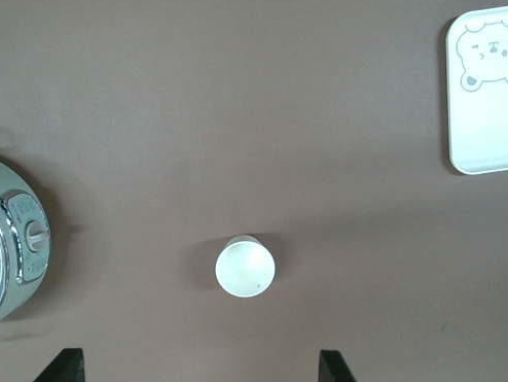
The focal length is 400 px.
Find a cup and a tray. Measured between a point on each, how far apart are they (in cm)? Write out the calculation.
Cup: pixel (245, 265), depth ≈ 52.3 cm
Tray: pixel (498, 46), depth ≈ 54.9 cm
Gap in the image plane ≈ 46.3 cm
Depth gap = 54.9 - 52.3 = 2.6 cm
Straight-line distance = sqrt(gap in the image plane^2 + depth gap^2) = sqrt(46.3^2 + 2.6^2) = 46.4 cm
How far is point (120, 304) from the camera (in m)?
0.622
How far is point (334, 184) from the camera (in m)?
0.588
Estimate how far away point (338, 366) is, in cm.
13.4
